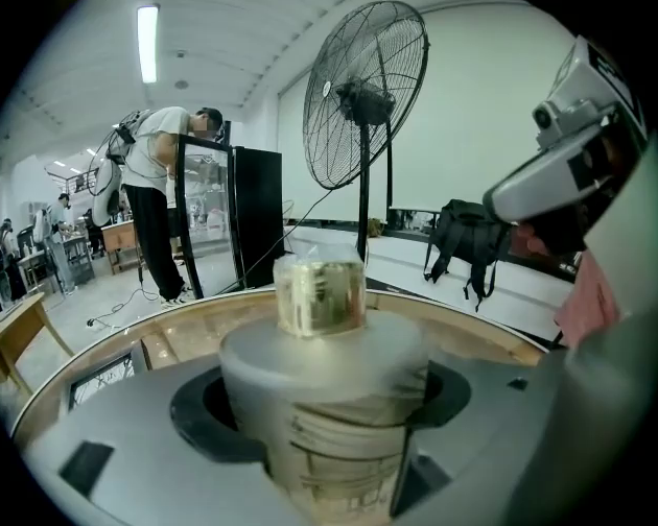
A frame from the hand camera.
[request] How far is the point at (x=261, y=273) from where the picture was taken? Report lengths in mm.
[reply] 1231
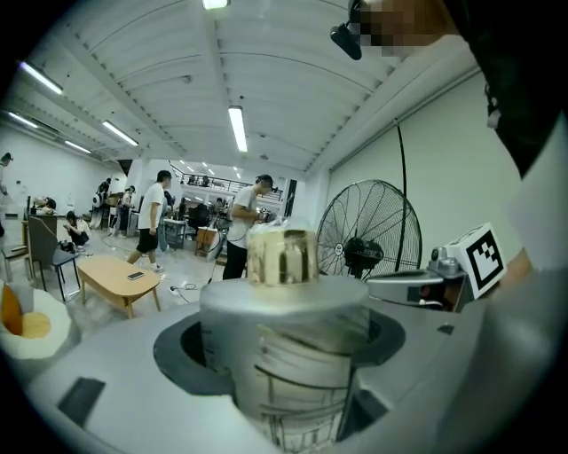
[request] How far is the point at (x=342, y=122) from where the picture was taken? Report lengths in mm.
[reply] 1754
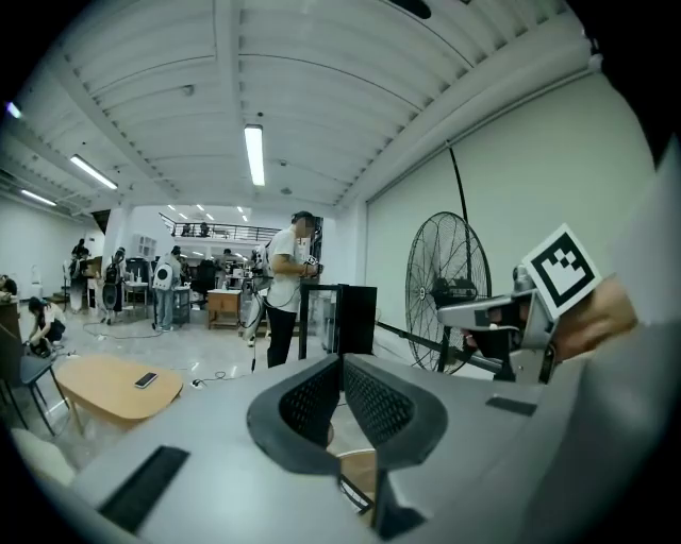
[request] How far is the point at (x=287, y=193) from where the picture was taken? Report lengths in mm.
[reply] 2597
